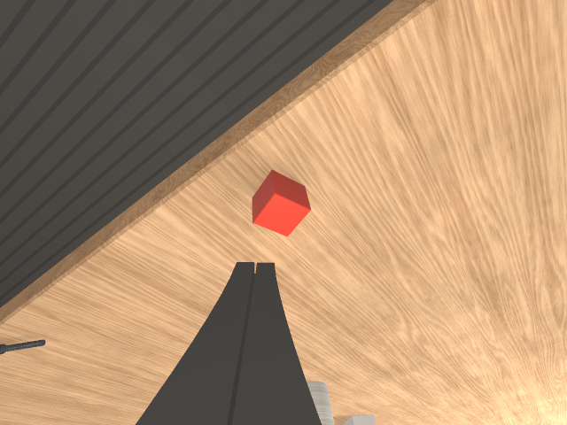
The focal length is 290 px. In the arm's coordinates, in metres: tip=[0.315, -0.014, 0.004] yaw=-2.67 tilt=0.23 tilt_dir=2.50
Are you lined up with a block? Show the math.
Block: pixel (280, 204)
Going straight down, the gripper lands at: (253, 186)
Gap right in the picture ≈ 0.013 m
Gap up in the picture ≈ 0.003 m
Picture right, in the arm's axes = (cos(yaw), sin(yaw)) = (cos(-2.67), sin(-2.67)) = (-0.891, -0.454)
Picture up, in the arm's axes = (-sin(yaw), cos(yaw)) = (0.454, -0.891)
Move = gap right × picture right + gap up × picture up = 0.013 × (-0.891, -0.454) + 0.003 × (0.454, -0.891) = (-0.010, -0.009) m
Goal = tip + move = (0.315, -0.014) + (-0.010, -0.009) = (0.305, -0.023) m
Distance to move = √((-0.010)² + (-0.009)²) = 0.013 m
Lined up (within 0.02 m)? 0.013 < 0.02, so yes
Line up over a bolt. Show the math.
Bolt: pixel (21, 345)
Going straight down, the gripper lands at: (253, 186)
Gap right in the picture ≈ -0.194 m
Gap up in the picture ≈ -0.142 m
Picture right, in the arm's axes = (cos(yaw), sin(yaw)) = (cos(-2.67), sin(-2.67)) = (-0.891, -0.454)
Picture up, in the arm's axes = (-sin(yaw), cos(yaw)) = (0.454, -0.891)
Move = gap right × picture right + gap up × picture up = -0.194 × (-0.891, -0.454) + (-0.142) × (0.454, -0.891) = (0.108, 0.215) m
Goal = tip + move = (0.315, -0.014) + (0.108, 0.215) = (0.423, 0.201) m
Distance to move = √(0.108² + 0.215²) = 0.241 m
Lined up before the move (within 0.02 m)? 0.241 ≥ 0.02, so no
